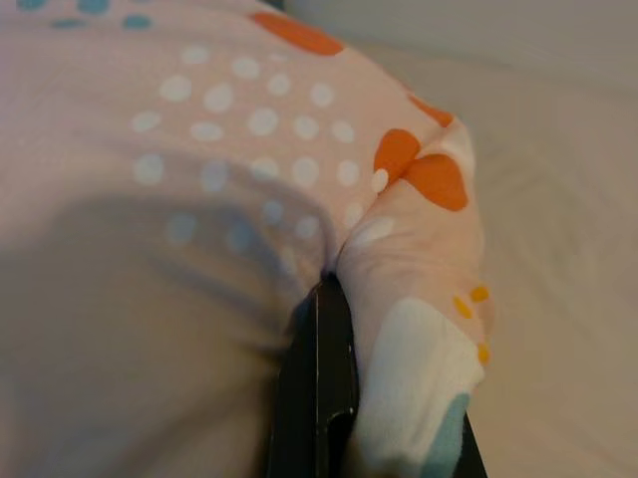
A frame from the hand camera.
(1) Estimate the true distance between the surface at (137, 197) and the bunched fabric located at (419, 259).
Options: 29.1 cm | 13.5 cm | 6.3 cm | 2.9 cm
Solution: 6.3 cm
(2) At what distance from the camera does the bunched fabric located at (419, 259) appear?
Options: 19.5 cm | 9.0 cm
Solution: 9.0 cm
(3) From the camera, how far is the surface at (173, 175)?
Options: 9.0 cm | 18.2 cm
Solution: 9.0 cm
(4) The surface at (231, 28) from the surface at (173, 175), distance?
Options: 4.4 cm | 6.5 cm | 2.0 cm | 3.0 cm
Solution: 4.4 cm
(5) Estimate depth: the surface at (231, 28).
Options: 31.6 cm | 54.9 cm | 10.4 cm | 18.1 cm
Solution: 10.4 cm
(6) Is the surface at (451, 143) more than 20 cm from where the picture was taken?
Options: Yes | No
Solution: No
(7) Depth estimate for the surface at (264, 135), please.
Options: 10.0 cm | 18.9 cm
Solution: 10.0 cm
